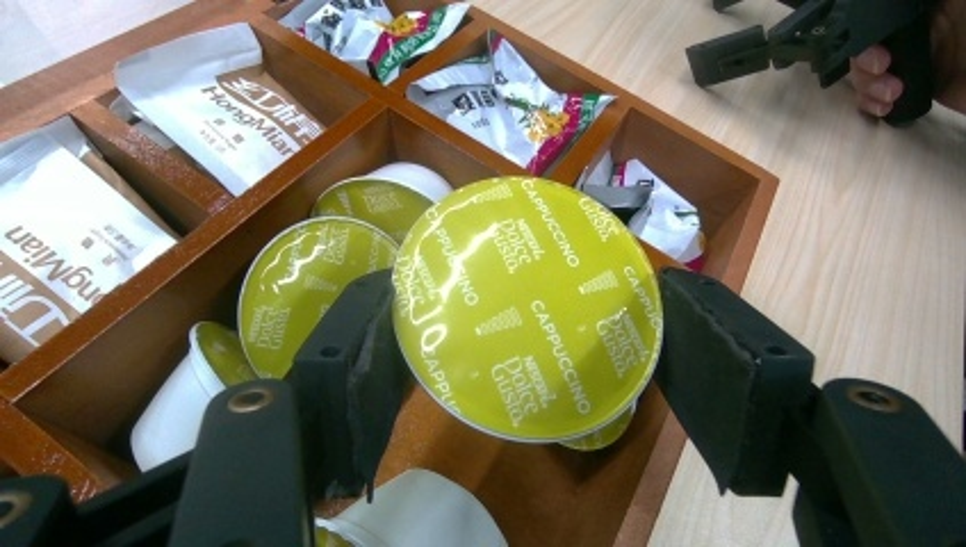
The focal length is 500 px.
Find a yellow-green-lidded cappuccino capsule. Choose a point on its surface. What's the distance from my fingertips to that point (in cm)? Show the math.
Where the fingertips would meet: pixel (525, 306), depth ≈ 11.4 cm
Yellow-green-lidded cappuccino capsule: pixel (527, 301), depth ≈ 9.0 cm
Ahead = object depth − fingertip depth = 9.0 − 11.4 = -2.4 cm
Right of the fingertips ≈ -0.2 cm
Down from the fingertips ≈ -0.2 cm
Distance = √(ahead² + right² + down²) = √((-2.4)² + (-0.2)² + (-0.2)²) = 2.4 cm
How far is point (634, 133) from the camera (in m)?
0.19
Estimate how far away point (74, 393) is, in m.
0.11
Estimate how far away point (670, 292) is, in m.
0.09
